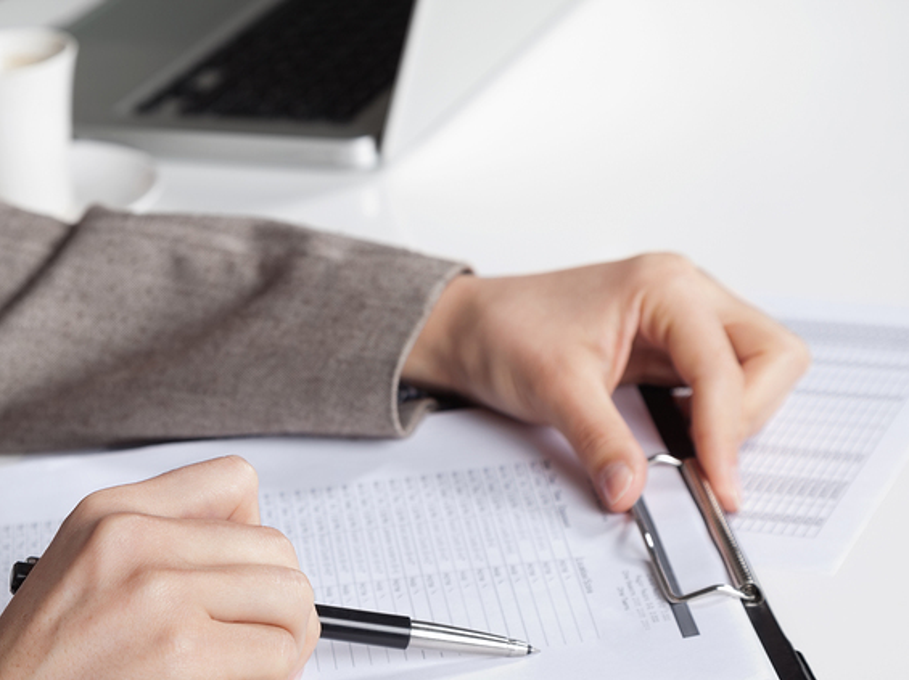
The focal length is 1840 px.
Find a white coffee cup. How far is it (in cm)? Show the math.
Pixel: (12, 114)
Opposite edges: (0, 31), (26, 208)
Apparent span = sqrt((26 - 0)^2 + (208 - 31)^2) = 179 px
True span: about 7.3 cm
Depth = focal length * true span / apparent span = 1840 * 7.3 / 179 = 75.0 cm
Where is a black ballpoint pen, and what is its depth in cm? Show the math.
Pixel: (378, 629)
Opposite edges: (16, 571), (533, 648)
Apparent span = sqrt((533 - 16)^2 + (648 - 571)^2) = 523 px
True span: about 14.5 cm
Depth = focal length * true span / apparent span = 1840 * 14.5 / 523 = 51.0 cm
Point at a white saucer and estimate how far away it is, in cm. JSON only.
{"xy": [89, 177], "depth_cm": 81.0}
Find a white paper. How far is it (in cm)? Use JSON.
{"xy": [353, 548], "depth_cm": 55.9}
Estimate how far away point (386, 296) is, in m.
0.625
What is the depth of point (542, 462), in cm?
58.7
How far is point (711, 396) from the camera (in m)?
0.571
